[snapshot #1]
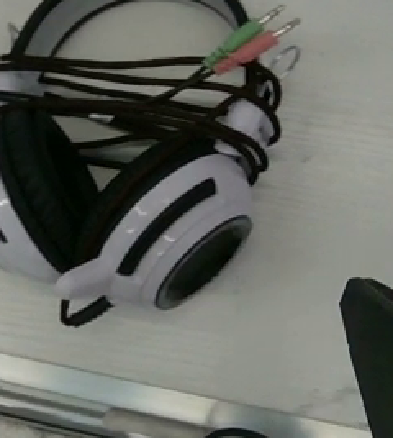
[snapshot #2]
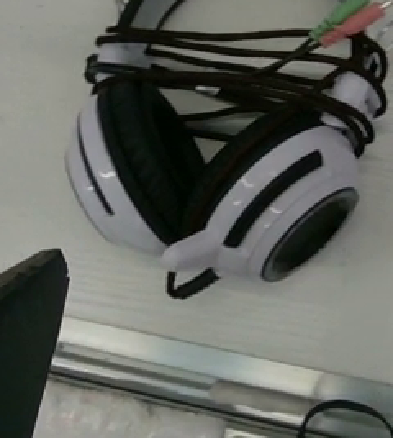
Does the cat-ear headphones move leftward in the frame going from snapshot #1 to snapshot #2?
no
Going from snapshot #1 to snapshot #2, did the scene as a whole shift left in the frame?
no
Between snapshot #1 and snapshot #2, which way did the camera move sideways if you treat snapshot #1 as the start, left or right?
left
